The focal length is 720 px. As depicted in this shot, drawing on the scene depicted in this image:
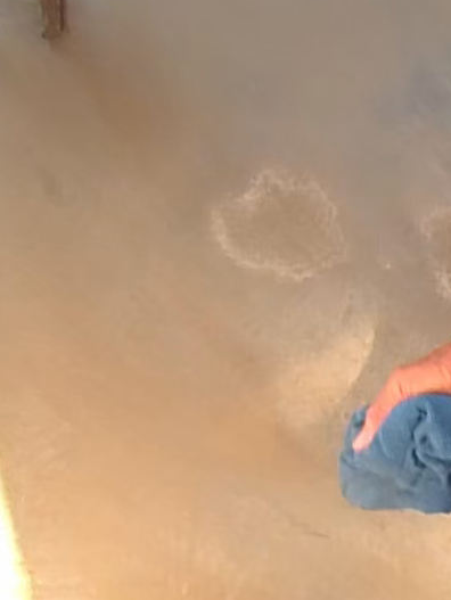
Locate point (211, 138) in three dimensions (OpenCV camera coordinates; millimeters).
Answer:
(-21, -239, 1060)

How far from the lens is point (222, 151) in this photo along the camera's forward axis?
1059 millimetres

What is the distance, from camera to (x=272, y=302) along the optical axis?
3.229ft

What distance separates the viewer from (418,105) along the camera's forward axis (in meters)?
1.113

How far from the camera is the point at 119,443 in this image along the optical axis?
90.4 cm

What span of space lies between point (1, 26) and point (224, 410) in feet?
2.394

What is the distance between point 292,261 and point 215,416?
0.243 metres

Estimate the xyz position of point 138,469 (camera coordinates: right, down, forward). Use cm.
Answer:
(-10.5, 20.5, 88.8)

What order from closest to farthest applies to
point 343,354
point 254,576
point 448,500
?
point 448,500 → point 254,576 → point 343,354

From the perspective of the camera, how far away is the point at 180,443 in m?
0.899

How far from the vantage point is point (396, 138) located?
3.572 ft

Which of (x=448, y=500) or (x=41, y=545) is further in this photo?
(x=41, y=545)

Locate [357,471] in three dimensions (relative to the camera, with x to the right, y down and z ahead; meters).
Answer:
(0.103, 0.134, 0.570)

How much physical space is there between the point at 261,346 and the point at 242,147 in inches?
11.97

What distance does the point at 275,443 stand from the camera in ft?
2.962

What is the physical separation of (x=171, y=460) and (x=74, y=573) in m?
0.165

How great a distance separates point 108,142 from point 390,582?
2.300 feet

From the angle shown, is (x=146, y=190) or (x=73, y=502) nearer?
(x=73, y=502)

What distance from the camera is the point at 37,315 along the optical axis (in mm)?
968

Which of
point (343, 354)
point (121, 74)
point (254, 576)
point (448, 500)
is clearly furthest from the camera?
point (121, 74)

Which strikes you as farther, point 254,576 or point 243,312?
point 243,312

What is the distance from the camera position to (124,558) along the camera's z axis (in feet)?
2.775

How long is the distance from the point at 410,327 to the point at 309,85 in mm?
411
